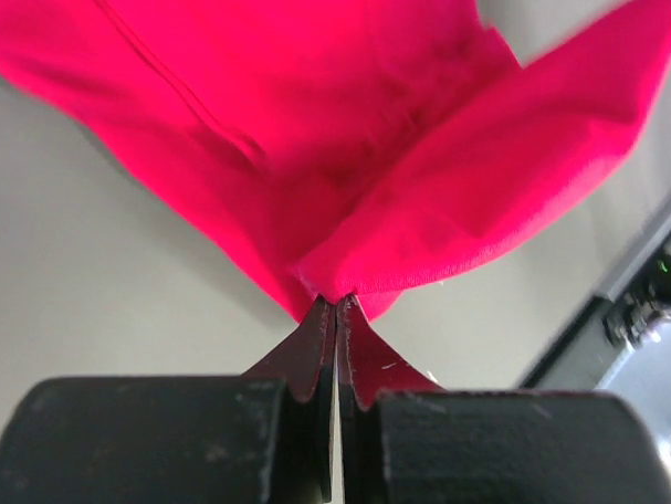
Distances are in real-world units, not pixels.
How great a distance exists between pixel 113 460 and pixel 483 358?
402 mm

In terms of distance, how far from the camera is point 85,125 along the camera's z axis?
17.8cm

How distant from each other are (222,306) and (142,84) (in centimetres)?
11.8

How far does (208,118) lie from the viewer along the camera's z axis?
0.20m

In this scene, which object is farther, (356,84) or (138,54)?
(356,84)

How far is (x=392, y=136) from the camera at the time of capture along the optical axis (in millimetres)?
251

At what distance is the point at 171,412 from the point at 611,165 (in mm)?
170

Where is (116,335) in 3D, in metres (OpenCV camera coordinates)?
(-0.108, 0.041, 0.212)

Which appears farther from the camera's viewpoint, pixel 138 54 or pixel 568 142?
pixel 138 54

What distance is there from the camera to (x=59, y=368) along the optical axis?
0.20 m

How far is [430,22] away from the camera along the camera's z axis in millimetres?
249

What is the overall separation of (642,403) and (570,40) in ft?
2.31

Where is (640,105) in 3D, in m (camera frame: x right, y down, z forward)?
(0.106, -0.051, 0.148)

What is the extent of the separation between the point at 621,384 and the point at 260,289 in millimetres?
579

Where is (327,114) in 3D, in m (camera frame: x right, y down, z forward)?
(-0.004, -0.075, 0.235)

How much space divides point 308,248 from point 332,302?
0.10 m

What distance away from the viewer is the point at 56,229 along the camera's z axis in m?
0.18

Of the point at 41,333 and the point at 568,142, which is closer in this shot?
the point at 568,142

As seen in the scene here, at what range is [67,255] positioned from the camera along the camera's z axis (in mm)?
190

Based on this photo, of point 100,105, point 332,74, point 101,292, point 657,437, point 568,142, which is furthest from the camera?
point 657,437

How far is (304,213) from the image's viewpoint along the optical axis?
233 mm

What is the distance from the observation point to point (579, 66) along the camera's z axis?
0.16m

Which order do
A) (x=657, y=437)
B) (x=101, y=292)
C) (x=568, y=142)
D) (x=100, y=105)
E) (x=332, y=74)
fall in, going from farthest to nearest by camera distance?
(x=657, y=437) → (x=332, y=74) → (x=101, y=292) → (x=100, y=105) → (x=568, y=142)
